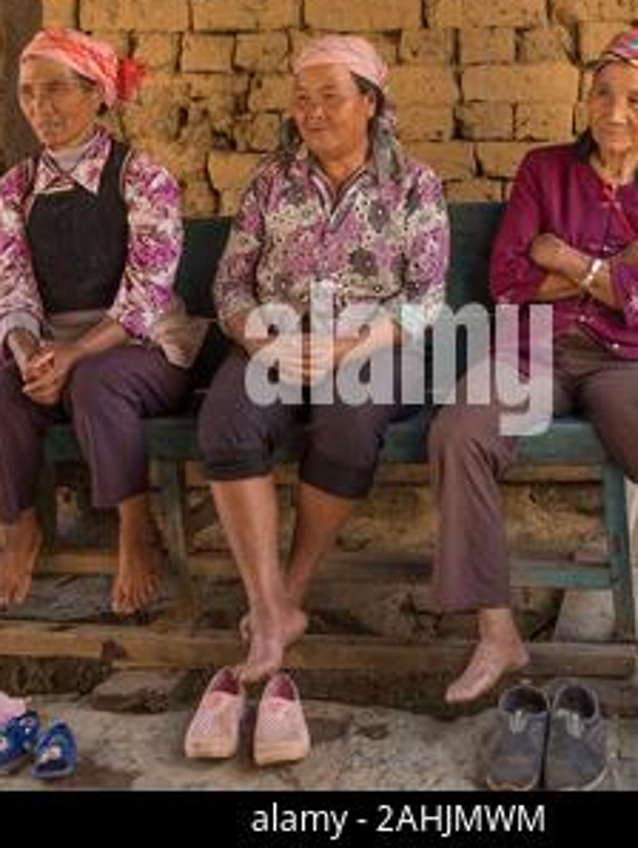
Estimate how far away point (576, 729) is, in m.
2.55
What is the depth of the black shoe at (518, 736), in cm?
255.0
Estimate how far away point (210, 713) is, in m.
2.70
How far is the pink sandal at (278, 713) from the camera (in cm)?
266.6
